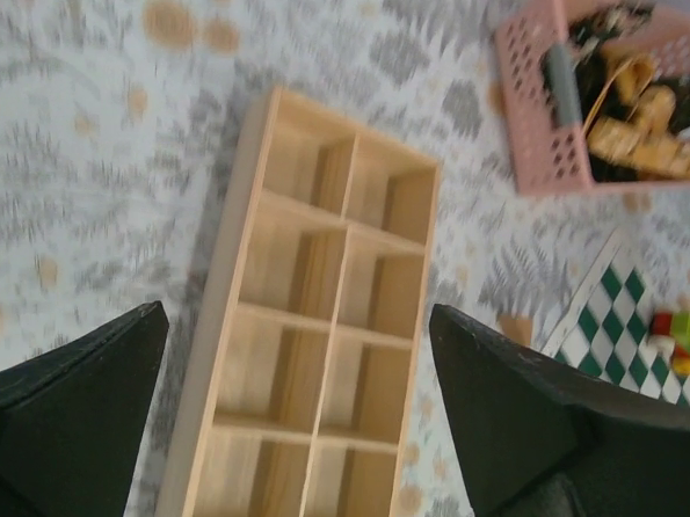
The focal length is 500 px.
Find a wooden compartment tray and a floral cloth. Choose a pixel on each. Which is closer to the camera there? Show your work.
Wooden compartment tray: at (299, 376), depth ≈ 36.3 cm
Floral cloth: at (29, 94), depth ≈ 31.5 cm
Compare the depths: 31.5 < 36.3
Closer: floral cloth
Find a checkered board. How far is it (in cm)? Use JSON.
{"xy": [596, 341], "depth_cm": 58.1}
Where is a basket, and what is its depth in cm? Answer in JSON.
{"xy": [552, 167], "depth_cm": 49.8}
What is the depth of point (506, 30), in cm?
53.1
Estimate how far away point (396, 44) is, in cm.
47.4
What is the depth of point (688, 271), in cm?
71.0
